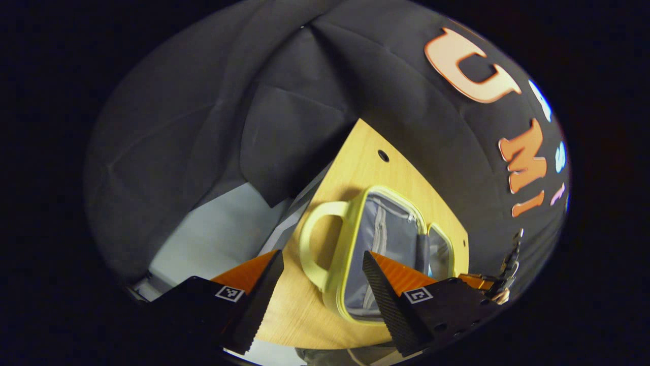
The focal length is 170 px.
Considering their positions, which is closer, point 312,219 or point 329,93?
point 312,219

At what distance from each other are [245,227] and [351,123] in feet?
2.981

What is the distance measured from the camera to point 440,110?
37.7cm

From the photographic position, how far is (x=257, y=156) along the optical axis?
2.336 ft

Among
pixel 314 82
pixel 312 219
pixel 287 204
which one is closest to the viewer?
pixel 312 219

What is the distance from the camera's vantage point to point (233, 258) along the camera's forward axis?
30.67 inches

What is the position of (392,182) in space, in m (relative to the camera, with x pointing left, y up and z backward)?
(-0.211, 0.013, -0.472)

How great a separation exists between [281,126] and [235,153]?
0.283 m

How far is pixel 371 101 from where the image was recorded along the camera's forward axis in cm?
50.3

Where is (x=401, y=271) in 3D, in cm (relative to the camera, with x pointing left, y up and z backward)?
(-5.8, -7.2, -9.6)

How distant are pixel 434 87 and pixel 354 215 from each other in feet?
1.656

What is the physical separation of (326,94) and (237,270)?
24.68 inches

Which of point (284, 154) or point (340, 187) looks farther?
point (284, 154)

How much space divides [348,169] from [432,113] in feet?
1.255

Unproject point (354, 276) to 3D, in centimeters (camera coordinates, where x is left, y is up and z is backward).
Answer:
(-4.6, -15.6, -20.9)

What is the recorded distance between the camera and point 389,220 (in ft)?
1.047

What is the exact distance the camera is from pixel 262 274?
3.64 inches

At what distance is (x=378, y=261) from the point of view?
0.389ft

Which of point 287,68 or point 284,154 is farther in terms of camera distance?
point 284,154

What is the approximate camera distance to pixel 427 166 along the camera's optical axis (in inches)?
23.50

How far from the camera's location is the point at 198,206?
78.1cm

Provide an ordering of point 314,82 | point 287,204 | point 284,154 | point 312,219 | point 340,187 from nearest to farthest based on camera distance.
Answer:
point 312,219
point 340,187
point 314,82
point 284,154
point 287,204

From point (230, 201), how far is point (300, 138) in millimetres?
667
